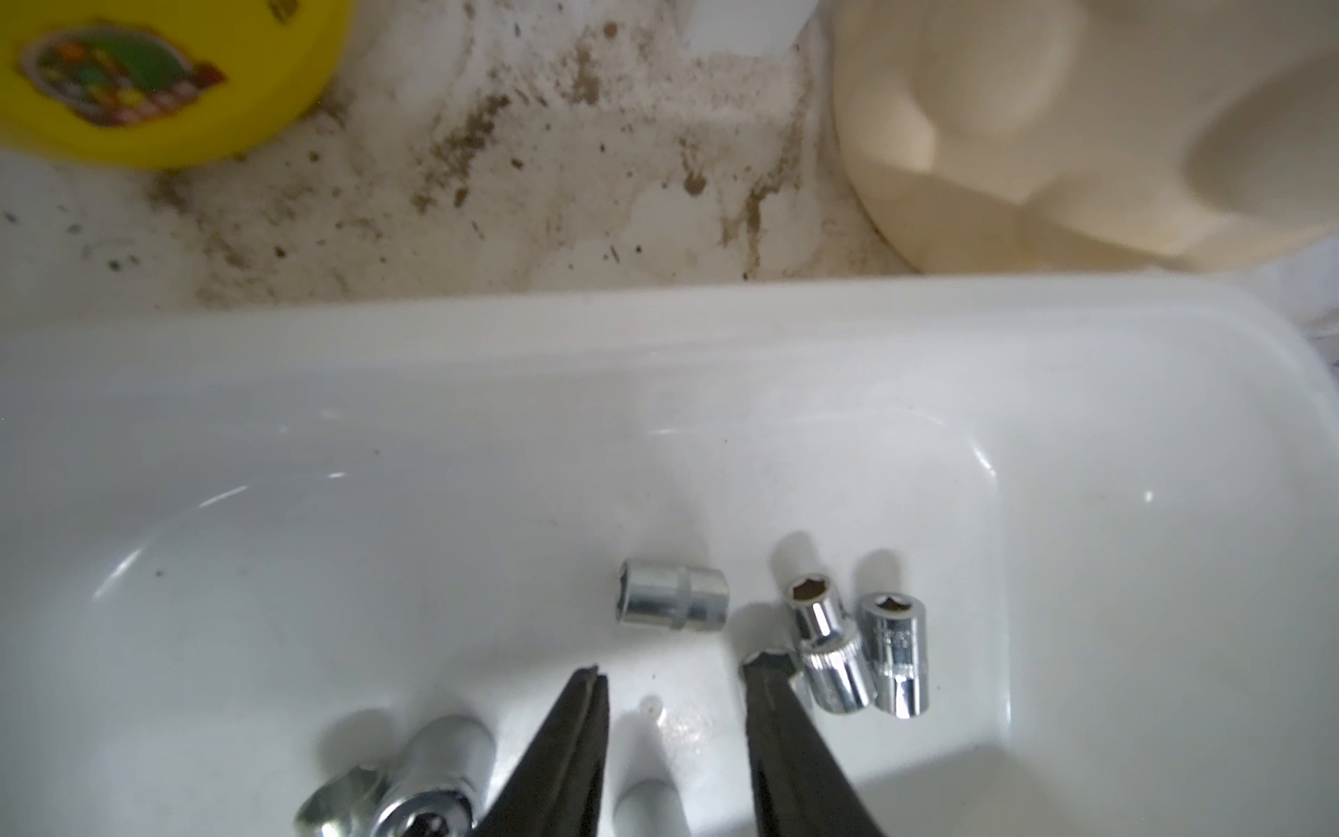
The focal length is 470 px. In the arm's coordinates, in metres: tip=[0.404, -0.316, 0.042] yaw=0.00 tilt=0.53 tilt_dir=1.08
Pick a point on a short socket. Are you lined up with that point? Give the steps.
Short socket: at (671, 594)
Going straight down, the gripper lands at: (651, 643)
Gap right in the image ~ 0.005 m
Gap up in the image ~ 0.012 m
Image right, in the arm's axes = (cos(yaw), sin(yaw)) = (cos(0.00), sin(0.00)) = (1.000, 0.000)
Image up, in the arm's axes = (-sin(yaw), cos(yaw)) = (0.000, 1.000)
Move = gap right * image right + gap up * image up = 0.005 * (1.000, 0.000) + 0.012 * (0.000, 1.000) = (0.005, 0.012) m
New position = tip + move = (0.404, -0.316) + (0.005, 0.012) = (0.409, -0.304) m
Length of the move = sqrt(0.005**2 + 0.012**2) = 0.013 m
Lined up (within 0.02 m)? 0.013 < 0.02, so yes
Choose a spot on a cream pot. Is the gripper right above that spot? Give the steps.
Cream pot: at (1016, 144)
Going straight down, the gripper lands at: (651, 643)
Gap right in the image ~ 0.047 m
Gap up in the image ~ 0.092 m
Image right, in the arm's axes = (cos(yaw), sin(yaw)) = (cos(0.00), sin(0.00)) = (1.000, 0.000)
Image up, in the arm's axes = (-sin(yaw), cos(yaw)) = (0.000, 1.000)
Move = gap right * image right + gap up * image up = 0.047 * (1.000, 0.000) + 0.092 * (0.000, 1.000) = (0.047, 0.092) m
New position = tip + move = (0.404, -0.316) + (0.047, 0.092) = (0.451, -0.224) m
Length of the move = sqrt(0.047**2 + 0.092**2) = 0.103 m
Lined up (within 0.02 m)? 0.103 >= 0.02, so no
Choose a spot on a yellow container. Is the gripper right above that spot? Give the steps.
Yellow container: at (144, 78)
Going straight down, the gripper lands at: (651, 643)
Gap right in the image ~ -0.073 m
Gap up in the image ~ 0.091 m
Image right, in the arm's axes = (cos(yaw), sin(yaw)) = (cos(0.00), sin(0.00)) = (1.000, 0.000)
Image up, in the arm's axes = (-sin(yaw), cos(yaw)) = (0.000, 1.000)
Move = gap right * image right + gap up * image up = -0.073 * (1.000, 0.000) + 0.091 * (0.000, 1.000) = (-0.073, 0.091) m
New position = tip + move = (0.404, -0.316) + (-0.073, 0.091) = (0.331, -0.225) m
Length of the move = sqrt((-0.073)**2 + 0.091**2) = 0.117 m
Lined up (within 0.02 m)? 0.117 >= 0.02, so no
